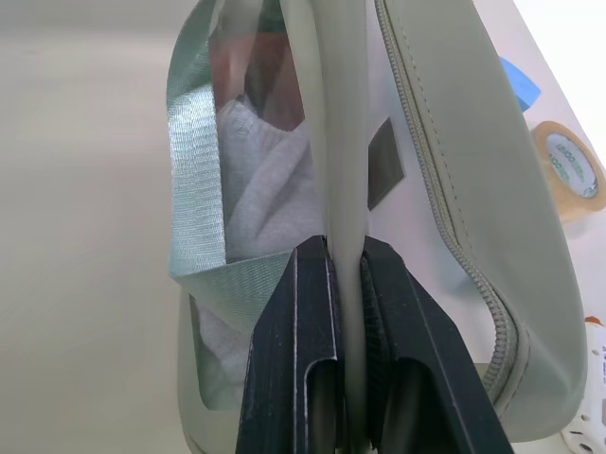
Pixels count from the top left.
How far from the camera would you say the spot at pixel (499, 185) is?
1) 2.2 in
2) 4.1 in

2)

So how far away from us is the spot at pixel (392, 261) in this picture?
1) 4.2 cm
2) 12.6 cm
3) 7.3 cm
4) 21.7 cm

3)

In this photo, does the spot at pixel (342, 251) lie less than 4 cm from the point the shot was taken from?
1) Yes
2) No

2)

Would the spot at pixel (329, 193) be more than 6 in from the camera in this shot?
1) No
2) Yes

1)

